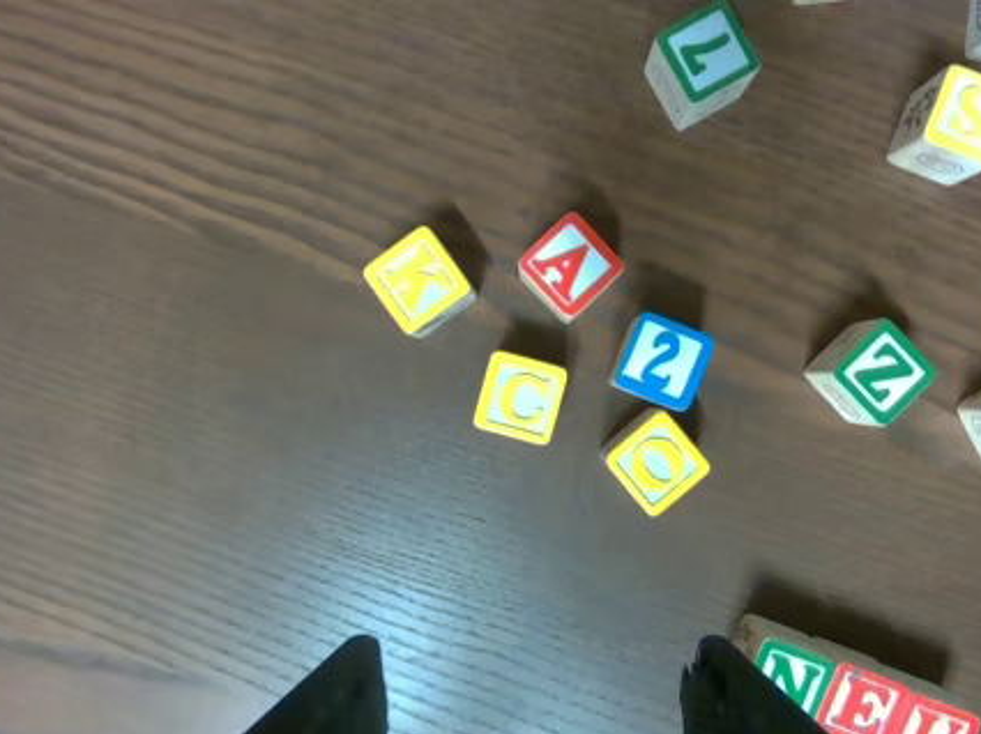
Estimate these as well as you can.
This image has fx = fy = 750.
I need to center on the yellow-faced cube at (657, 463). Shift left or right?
The answer is right.
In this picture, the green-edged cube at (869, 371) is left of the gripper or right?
Right.
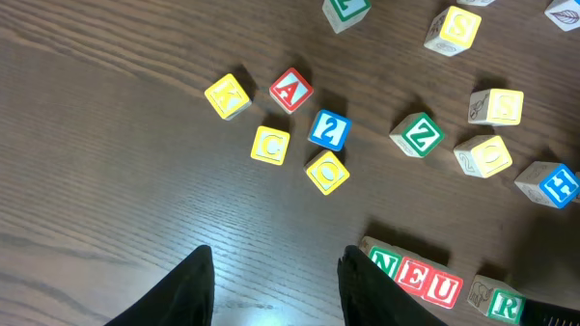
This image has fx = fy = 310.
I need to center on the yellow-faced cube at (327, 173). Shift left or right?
The answer is right.
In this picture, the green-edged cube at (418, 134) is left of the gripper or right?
Right.
